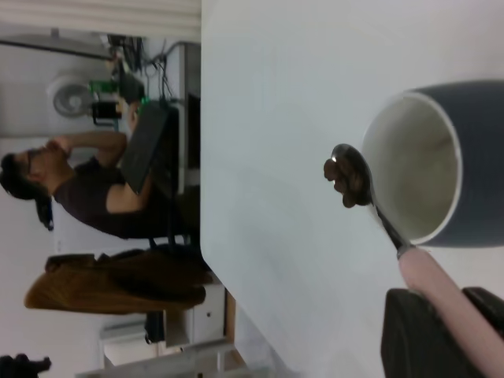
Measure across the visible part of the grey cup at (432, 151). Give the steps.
True span ≈ 8.0 cm
Opposite edges: (432, 86), (432, 246)
Span in the image = 246 - 86 = 160 px
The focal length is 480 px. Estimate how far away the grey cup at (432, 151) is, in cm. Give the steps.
Distance from the camera = focal length * true span / span in the image = 480 * 8.0 / 160 = 24.0 cm
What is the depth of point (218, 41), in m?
0.74
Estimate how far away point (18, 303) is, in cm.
247.9
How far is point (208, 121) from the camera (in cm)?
81.4
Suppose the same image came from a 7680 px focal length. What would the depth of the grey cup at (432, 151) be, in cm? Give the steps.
Distance from the camera = focal length * true span / span in the image = 7680 * 8.0 / 160 = 384.0 cm
